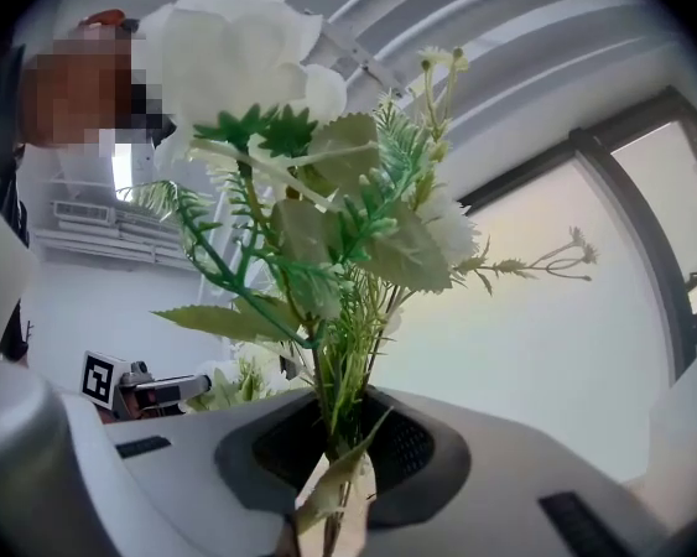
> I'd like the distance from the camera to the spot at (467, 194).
27.9 in.
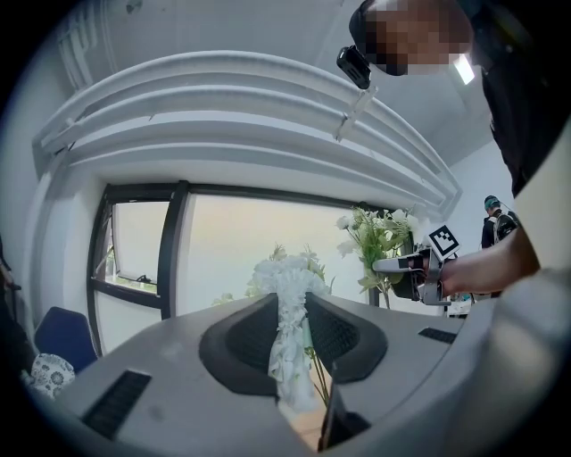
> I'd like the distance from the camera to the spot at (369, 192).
41.8 in.
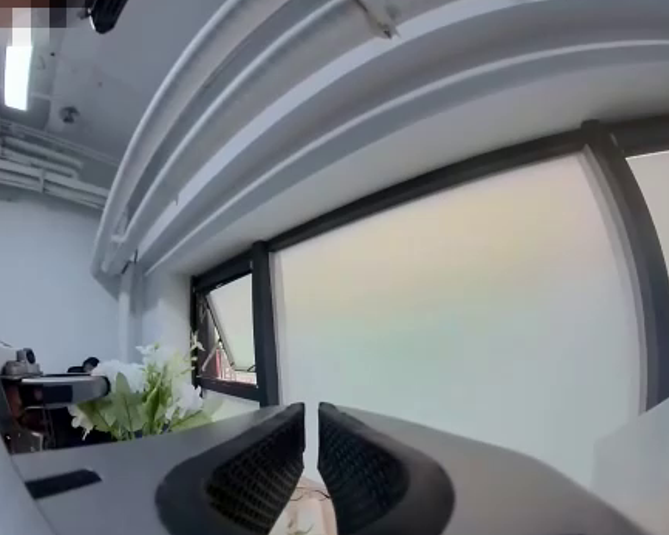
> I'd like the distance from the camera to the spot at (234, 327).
60.4 in.
